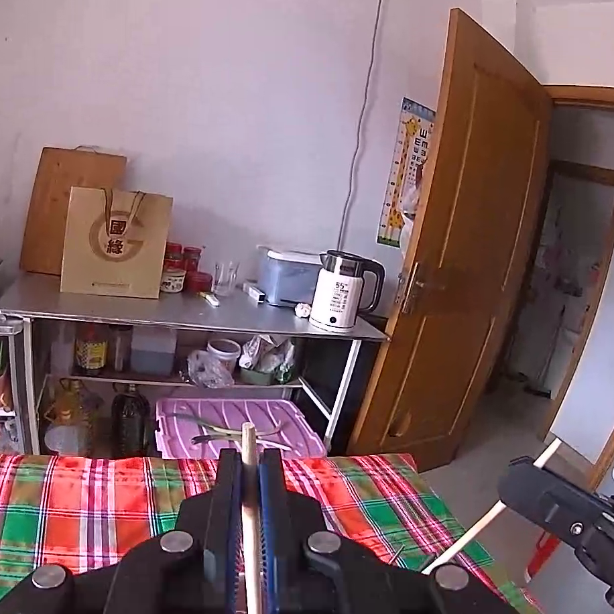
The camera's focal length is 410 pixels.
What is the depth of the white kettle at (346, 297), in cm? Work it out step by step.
Real span ≈ 23.6 cm
Endpoints: (341, 329), (355, 255)
Span in pixels = sqrt((355 - 341)^2 + (329 - 255)^2) = 75 px
Depth = focal length * real span / span in pixels = 410 * 23.6 / 75 = 129.0 cm
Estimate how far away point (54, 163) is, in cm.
118.8
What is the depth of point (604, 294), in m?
1.98
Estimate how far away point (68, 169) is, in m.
1.21
